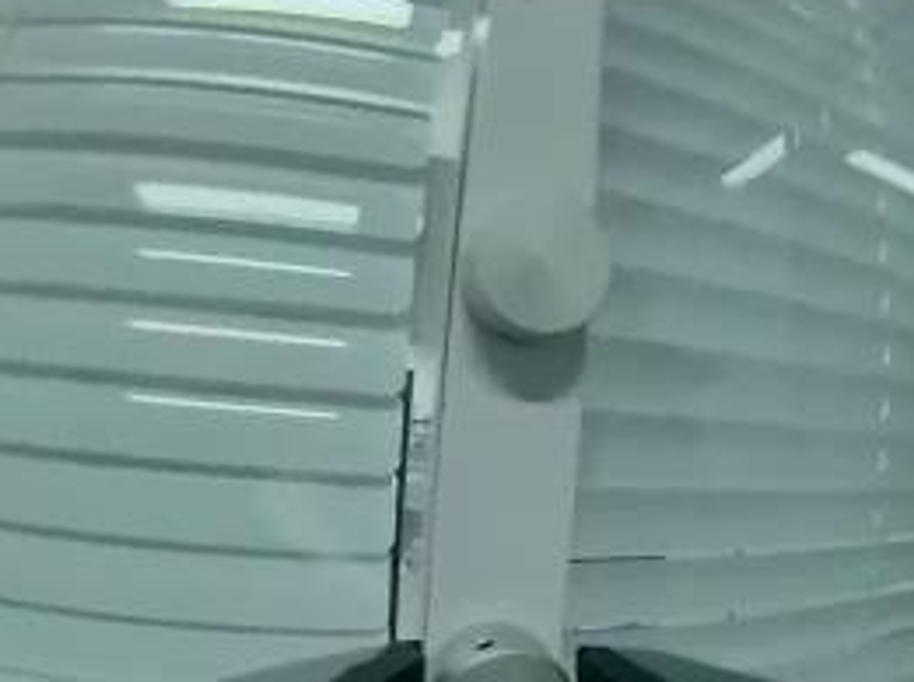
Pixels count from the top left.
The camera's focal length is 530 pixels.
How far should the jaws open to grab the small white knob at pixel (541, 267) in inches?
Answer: 1.2 inches
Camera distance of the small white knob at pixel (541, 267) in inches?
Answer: 4.2 inches
